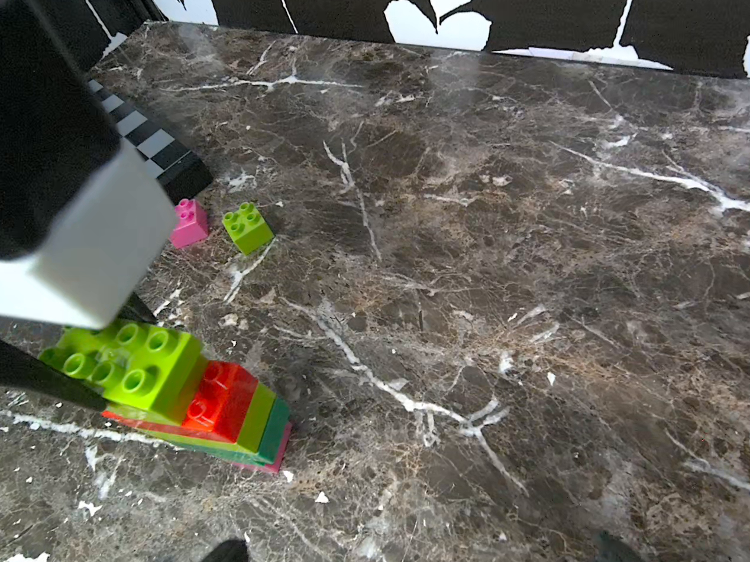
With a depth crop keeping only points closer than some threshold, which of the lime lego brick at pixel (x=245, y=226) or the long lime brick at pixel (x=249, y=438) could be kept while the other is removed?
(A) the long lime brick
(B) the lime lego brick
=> A
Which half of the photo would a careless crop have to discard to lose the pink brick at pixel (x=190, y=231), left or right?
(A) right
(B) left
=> B
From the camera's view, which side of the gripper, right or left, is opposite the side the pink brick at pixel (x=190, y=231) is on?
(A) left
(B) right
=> B
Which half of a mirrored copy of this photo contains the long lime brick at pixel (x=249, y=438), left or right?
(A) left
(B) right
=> B
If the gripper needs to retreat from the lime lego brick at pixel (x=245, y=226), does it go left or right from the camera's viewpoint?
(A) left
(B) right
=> B
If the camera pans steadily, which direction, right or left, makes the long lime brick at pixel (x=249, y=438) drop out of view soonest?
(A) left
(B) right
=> B
